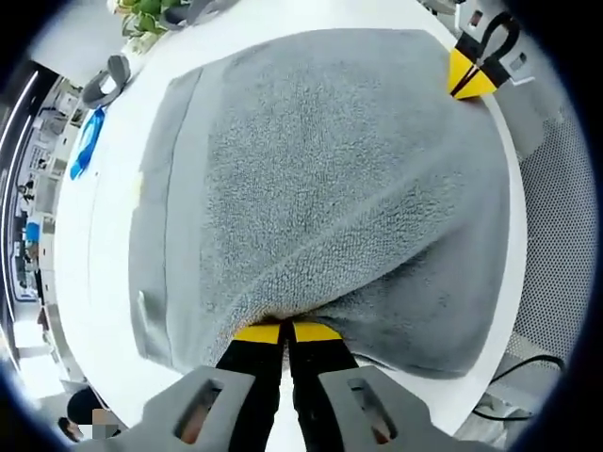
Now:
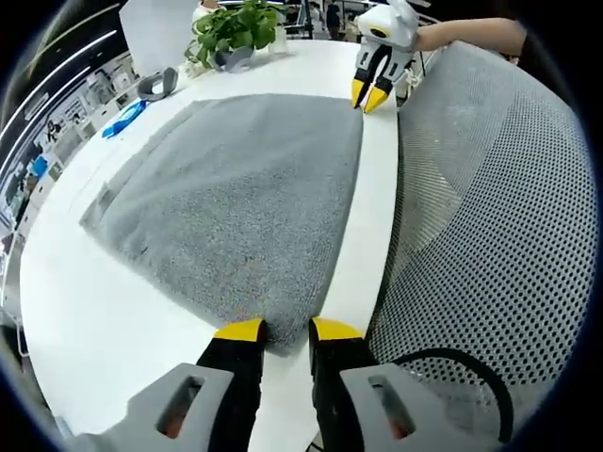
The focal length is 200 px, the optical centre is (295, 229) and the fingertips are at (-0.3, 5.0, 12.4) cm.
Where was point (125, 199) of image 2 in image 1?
[179, 295]
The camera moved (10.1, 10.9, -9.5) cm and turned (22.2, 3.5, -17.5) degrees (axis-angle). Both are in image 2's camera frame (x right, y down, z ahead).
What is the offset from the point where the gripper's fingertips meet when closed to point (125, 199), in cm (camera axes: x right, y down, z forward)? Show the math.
Same point in image 1: (179, 295)
Lens distortion: too large to triangulate
Depth by eye ≈ 20.0 cm
Right of the camera ≈ -23.4 cm
Down from the camera ≈ -4.2 cm
Offset = (right, down, depth) − fingertips = (-23.4, -4.2, 20.0) − (-0.3, 5.0, 12.4) = (-23.1, -9.2, 7.6) cm
Is that point where the fingertips would close? no
